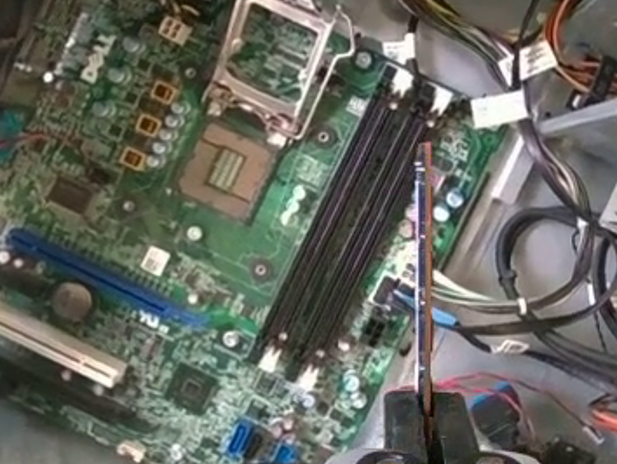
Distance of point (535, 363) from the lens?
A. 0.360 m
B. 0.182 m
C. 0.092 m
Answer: A
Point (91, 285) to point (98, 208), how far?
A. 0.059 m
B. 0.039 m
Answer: B
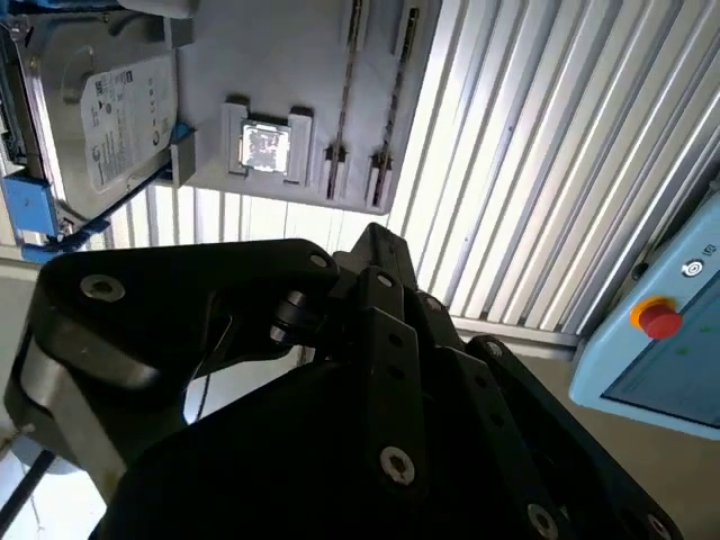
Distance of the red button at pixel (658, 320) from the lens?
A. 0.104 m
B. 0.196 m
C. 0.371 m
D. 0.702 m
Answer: C
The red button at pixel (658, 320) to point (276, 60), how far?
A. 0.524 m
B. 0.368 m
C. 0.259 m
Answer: B
